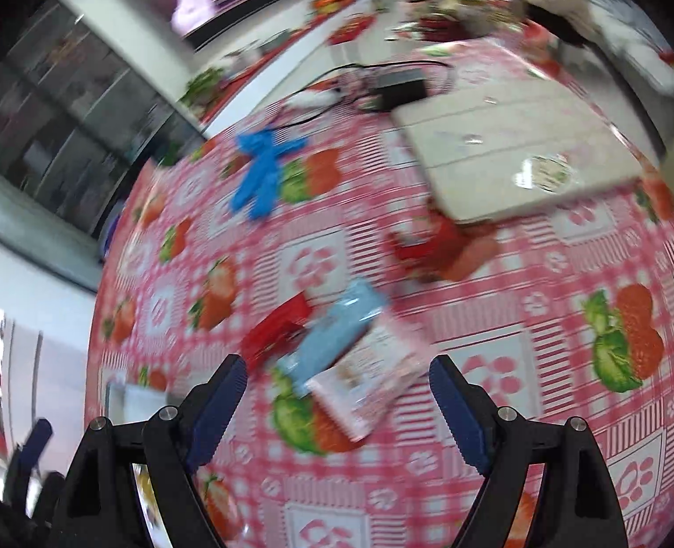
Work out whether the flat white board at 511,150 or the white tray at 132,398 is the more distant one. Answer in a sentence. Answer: Seen from the camera, of the flat white board at 511,150 and the white tray at 132,398 the further one is the white tray.
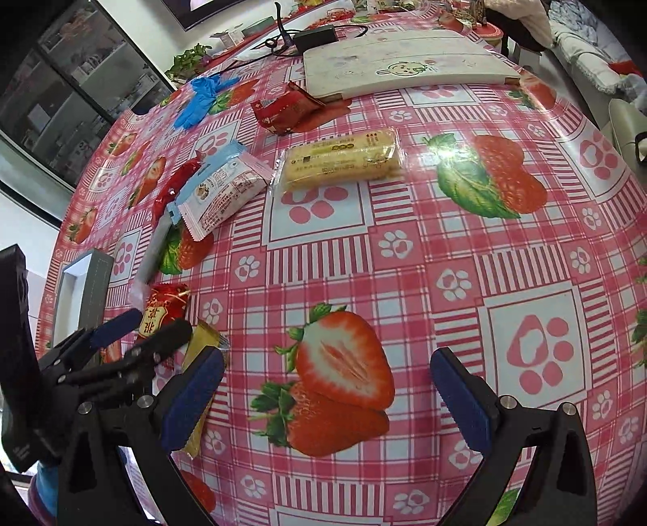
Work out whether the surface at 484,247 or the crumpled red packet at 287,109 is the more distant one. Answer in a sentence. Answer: Seen from the camera, of the surface at 484,247 and the crumpled red packet at 287,109 the further one is the crumpled red packet at 287,109.
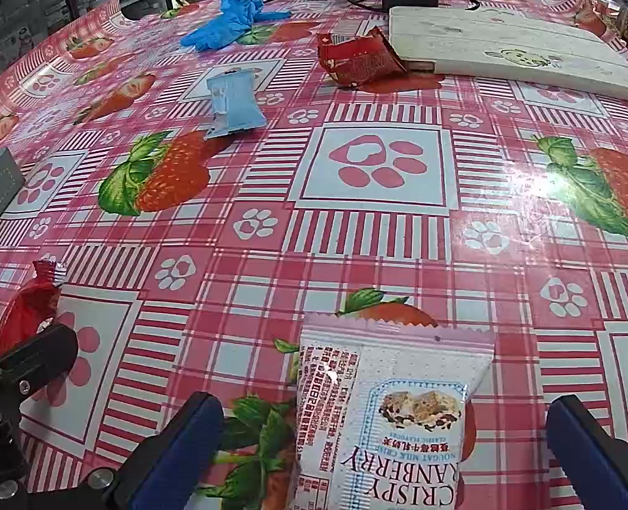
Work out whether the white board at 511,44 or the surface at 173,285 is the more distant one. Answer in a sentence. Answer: Seen from the camera, of the white board at 511,44 and the surface at 173,285 the further one is the white board at 511,44.
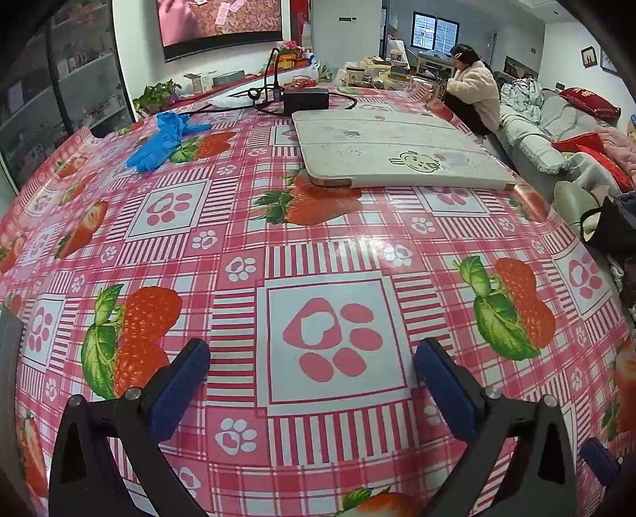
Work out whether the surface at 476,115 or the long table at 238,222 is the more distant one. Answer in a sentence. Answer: Seen from the camera, of the surface at 476,115 and the long table at 238,222 the further one is the surface at 476,115.
